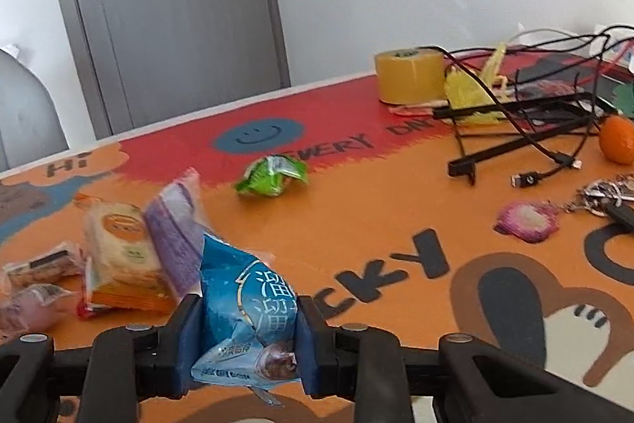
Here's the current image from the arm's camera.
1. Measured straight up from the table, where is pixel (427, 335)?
Pixel (427, 335) is 0.000m above the table.
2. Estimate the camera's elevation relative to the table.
The lens's height over the table is 0.179m.
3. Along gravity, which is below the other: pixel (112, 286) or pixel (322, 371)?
The one that's lower is pixel (112, 286).
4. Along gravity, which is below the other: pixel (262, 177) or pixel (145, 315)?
The one that's lower is pixel (145, 315).
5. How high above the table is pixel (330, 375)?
Relative to the table, the height of pixel (330, 375) is 0.100m.
